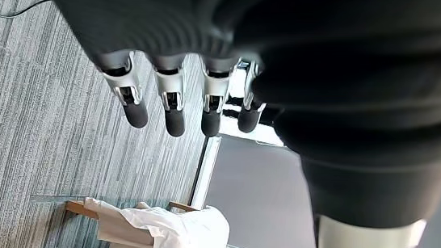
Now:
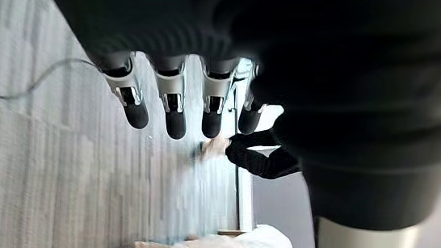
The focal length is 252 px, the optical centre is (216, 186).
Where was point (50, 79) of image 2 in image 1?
[34, 11]
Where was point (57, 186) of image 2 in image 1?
[18, 124]
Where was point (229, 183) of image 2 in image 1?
[193, 159]
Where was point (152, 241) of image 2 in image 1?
[103, 198]
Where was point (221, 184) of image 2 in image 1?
[185, 158]
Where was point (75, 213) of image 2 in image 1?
[31, 155]
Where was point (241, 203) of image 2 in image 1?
[200, 180]
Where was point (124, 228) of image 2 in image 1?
[78, 180]
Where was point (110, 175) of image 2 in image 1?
[75, 125]
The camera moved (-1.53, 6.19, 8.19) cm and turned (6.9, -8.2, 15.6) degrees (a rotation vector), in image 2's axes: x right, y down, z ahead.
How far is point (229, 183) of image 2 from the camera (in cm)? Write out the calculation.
Same point in image 1: (193, 159)
Lens distortion: small
Without the rotation = (193, 159) rotated by (-6.9, 8.2, -15.6) degrees = (227, 191)
Shift in y = 191 - 183 = 8 px, too small to triangulate
Depth ≈ 205.8 cm
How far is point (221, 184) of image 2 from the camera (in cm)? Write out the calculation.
Same point in image 1: (185, 158)
Lens distortion: small
Without the rotation = (185, 158) rotated by (-6.9, 8.2, -15.6) degrees = (219, 193)
Shift in y = 193 - 184 = 9 px, too small to triangulate
Depth ≈ 189.2 cm
